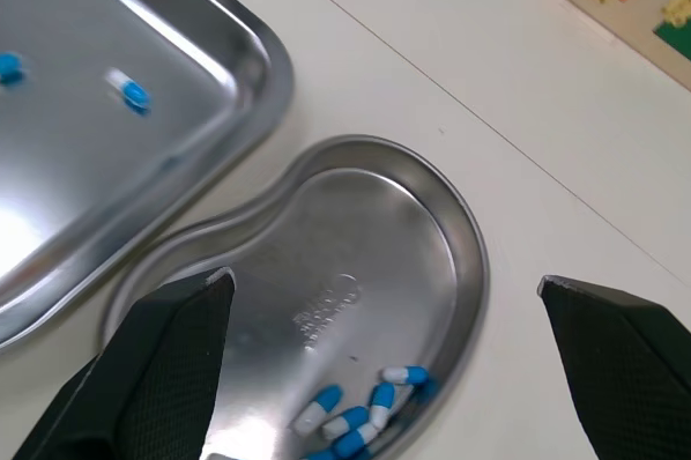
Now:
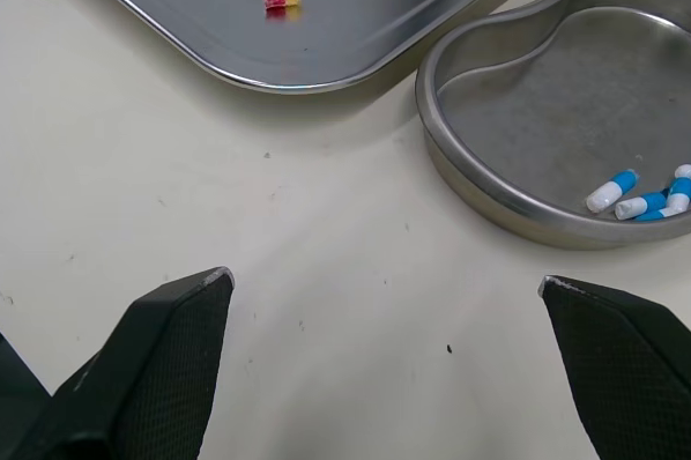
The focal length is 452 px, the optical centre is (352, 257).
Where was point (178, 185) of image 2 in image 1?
out of view
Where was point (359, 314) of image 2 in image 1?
out of view
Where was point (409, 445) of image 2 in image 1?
out of view
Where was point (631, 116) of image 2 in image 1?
[353, 301]
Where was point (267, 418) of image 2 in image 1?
out of view
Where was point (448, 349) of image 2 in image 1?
out of view
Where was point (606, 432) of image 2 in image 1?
on the gripper
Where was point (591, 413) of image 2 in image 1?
on the gripper
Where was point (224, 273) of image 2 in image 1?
on the gripper
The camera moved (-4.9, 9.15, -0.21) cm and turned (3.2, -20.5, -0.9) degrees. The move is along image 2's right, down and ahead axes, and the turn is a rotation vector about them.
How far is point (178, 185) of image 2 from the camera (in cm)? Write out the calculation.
Same point in image 1: out of view, so can't triangulate
Depth ≈ 15.7 cm
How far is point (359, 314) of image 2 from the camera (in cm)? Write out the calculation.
Same point in image 1: out of view, so can't triangulate
Depth ≈ 14.0 cm
